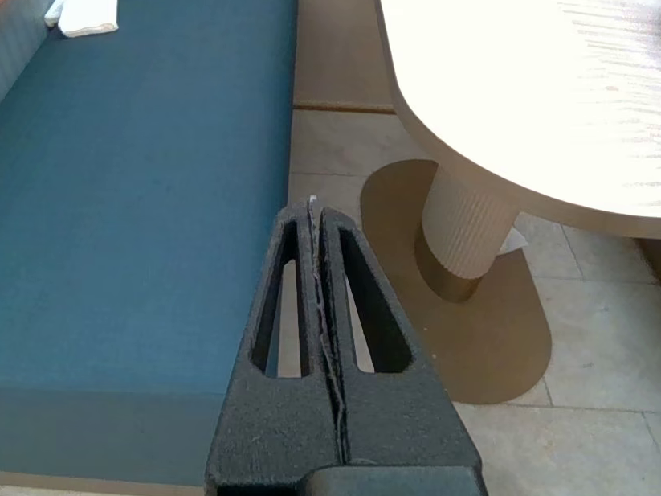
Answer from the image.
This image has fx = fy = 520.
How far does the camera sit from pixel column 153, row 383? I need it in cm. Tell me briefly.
56.6 centimeters.
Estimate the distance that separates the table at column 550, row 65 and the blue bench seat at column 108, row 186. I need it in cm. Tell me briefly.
It's about 59.4 centimeters.
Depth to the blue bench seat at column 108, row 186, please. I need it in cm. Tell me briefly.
75.3 centimeters from the camera.
